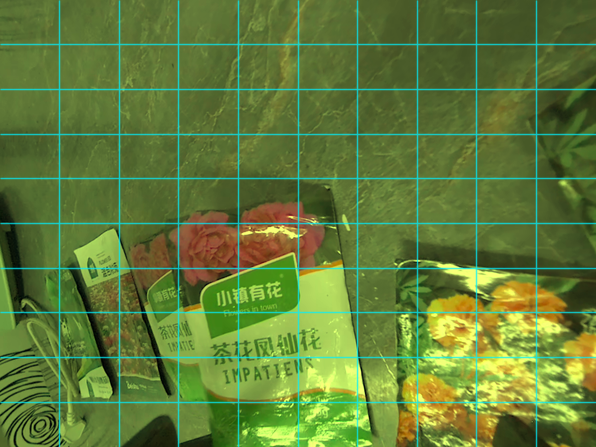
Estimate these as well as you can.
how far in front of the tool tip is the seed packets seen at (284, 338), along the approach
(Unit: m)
0.083 metres

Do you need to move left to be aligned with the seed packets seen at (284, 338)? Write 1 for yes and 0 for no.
1

